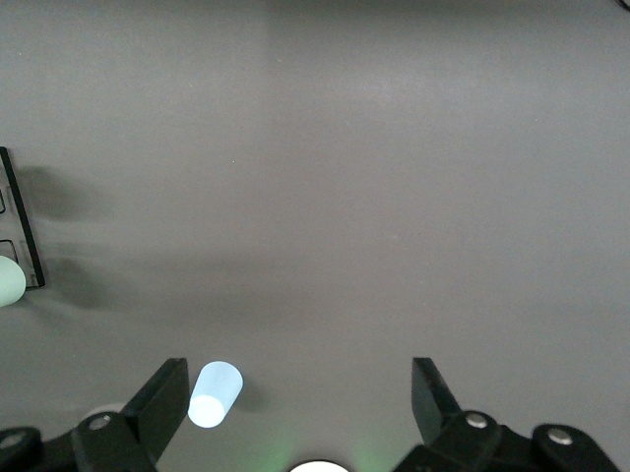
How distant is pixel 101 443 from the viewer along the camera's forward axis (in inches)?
3.78

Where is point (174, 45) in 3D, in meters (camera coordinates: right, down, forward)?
(-0.201, -0.271, 0.533)

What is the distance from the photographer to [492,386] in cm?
64.9

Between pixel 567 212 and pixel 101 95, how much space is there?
716mm

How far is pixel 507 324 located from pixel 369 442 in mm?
320

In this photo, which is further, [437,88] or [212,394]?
[212,394]

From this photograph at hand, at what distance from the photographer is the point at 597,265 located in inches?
23.30

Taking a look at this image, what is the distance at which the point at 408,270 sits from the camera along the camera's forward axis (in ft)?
1.979

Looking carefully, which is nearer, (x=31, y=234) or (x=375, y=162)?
(x=375, y=162)

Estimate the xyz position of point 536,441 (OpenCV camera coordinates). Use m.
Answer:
(0.057, 0.053, 0.097)

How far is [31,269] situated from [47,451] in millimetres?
652

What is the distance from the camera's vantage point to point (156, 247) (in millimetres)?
606

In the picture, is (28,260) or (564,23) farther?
(28,260)

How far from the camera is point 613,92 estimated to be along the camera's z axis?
531mm

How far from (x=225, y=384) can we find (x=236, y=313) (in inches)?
4.55

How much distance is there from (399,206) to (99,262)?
1.597 feet

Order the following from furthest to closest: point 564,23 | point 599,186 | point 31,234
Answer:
point 31,234 → point 599,186 → point 564,23

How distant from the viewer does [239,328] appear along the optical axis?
2.088 feet

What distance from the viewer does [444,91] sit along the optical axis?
1.762 feet

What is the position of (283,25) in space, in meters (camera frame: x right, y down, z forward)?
(-0.046, -0.294, 0.522)

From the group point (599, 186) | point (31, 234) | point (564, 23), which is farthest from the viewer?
point (31, 234)

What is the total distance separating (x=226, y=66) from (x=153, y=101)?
0.121m

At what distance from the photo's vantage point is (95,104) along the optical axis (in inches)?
21.88
